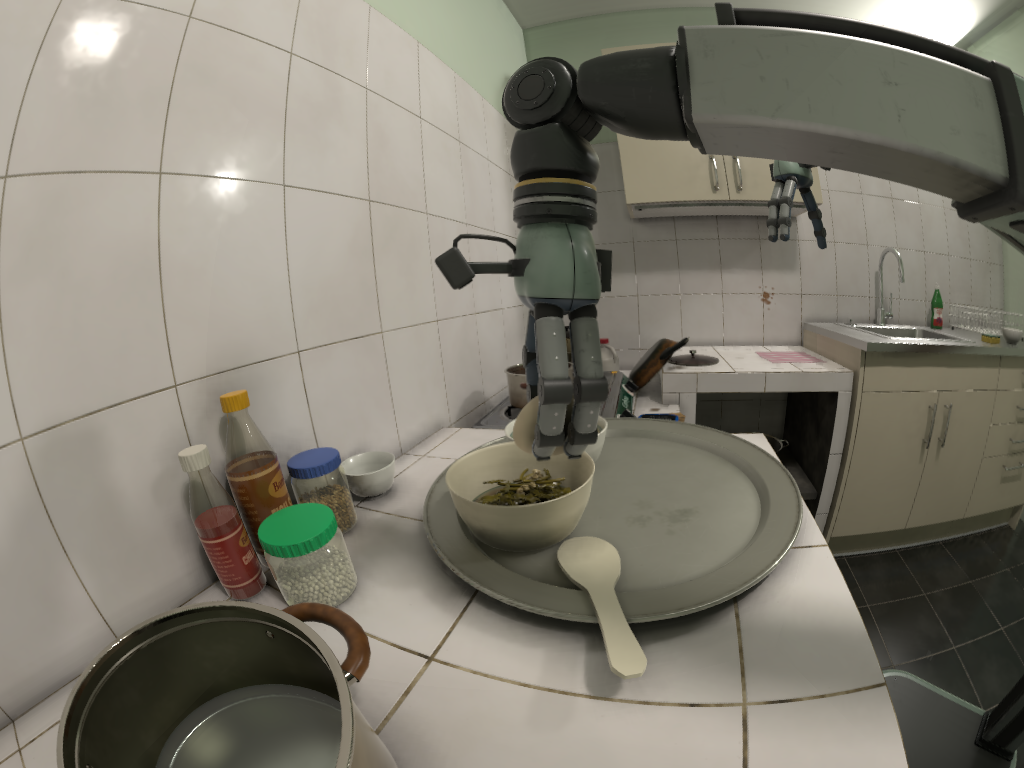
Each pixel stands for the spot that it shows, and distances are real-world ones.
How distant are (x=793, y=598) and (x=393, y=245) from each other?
81.9cm

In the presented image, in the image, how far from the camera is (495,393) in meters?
1.175

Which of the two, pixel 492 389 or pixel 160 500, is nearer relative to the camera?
pixel 160 500

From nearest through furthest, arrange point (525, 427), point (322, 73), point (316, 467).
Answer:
point (525, 427), point (316, 467), point (322, 73)

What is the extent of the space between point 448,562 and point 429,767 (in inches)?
8.53

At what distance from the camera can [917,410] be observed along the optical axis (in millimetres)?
849

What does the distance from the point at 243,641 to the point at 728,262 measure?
1901 millimetres

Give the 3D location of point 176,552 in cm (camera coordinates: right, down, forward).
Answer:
(-38.5, 19.3, 30.0)

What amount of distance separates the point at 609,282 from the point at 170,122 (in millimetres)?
531

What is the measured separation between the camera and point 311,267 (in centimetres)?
51.8

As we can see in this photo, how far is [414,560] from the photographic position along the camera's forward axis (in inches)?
16.14

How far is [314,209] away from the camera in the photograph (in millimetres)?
510

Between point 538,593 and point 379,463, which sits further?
point 379,463

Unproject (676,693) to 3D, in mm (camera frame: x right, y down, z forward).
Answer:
(122, 229, 206)

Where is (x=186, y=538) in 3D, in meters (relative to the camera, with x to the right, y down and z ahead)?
(-0.379, 0.180, 0.316)

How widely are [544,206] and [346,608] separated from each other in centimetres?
40.2

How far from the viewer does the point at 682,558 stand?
35.8 centimetres

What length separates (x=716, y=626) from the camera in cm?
26.1

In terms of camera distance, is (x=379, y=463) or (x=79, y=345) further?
(x=379, y=463)

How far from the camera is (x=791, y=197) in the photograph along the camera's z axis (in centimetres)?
43.4

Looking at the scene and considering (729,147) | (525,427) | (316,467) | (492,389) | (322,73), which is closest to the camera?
(729,147)

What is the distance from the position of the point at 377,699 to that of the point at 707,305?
5.876 ft

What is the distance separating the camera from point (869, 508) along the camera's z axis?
38.81 inches
